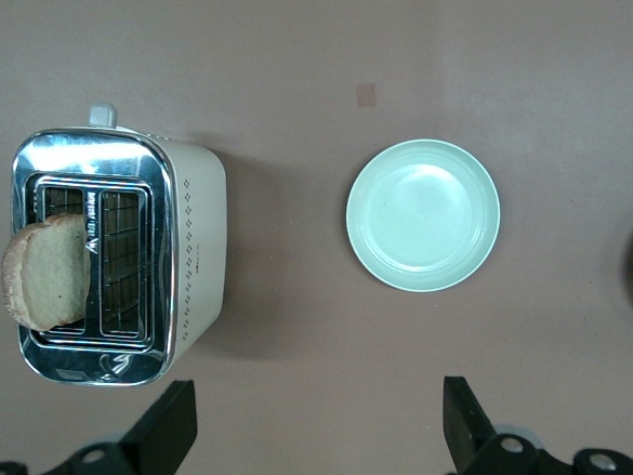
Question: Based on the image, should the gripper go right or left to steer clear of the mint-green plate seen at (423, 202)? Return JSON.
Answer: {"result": "left"}

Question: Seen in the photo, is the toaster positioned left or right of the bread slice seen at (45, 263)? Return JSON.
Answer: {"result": "right"}

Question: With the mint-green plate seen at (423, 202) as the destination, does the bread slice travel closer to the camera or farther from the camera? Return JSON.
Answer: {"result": "farther"}

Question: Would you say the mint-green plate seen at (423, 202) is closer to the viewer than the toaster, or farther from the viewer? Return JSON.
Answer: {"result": "farther"}

